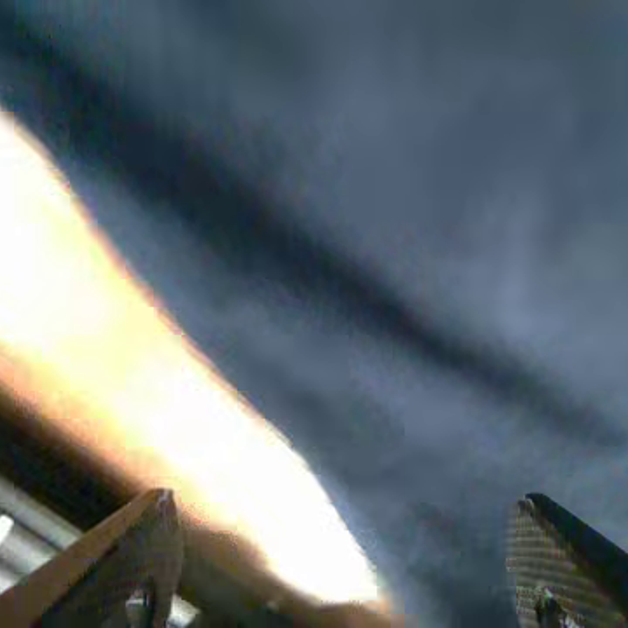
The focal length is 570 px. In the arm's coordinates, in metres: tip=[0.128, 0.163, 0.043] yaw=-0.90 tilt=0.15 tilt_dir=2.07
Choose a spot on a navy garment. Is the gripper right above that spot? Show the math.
Navy garment: at (510, 224)
Spot straight below the gripper: (374, 371)
Gap right in the image ≈ 0.029 m
Gap up in the image ≈ 0.038 m
Image right, in the arm's axes = (cos(yaw), sin(yaw)) = (cos(-0.90), sin(-0.90)) = (0.622, -0.783)
Image up, in the arm's axes = (-sin(yaw), cos(yaw)) = (0.783, 0.622)
Move = gap right × image right + gap up × image up = 0.029 × (0.622, -0.783) + 0.038 × (0.783, 0.622) = (0.048, 0.001) m
Target = tip + move = (0.128, 0.163) + (0.048, 0.001) = (0.176, 0.164) m
Length of the move = √(0.048² + 0.001²) = 0.048 m
Lined up (within 0.02 m)? 0.048 ≥ 0.02, so no
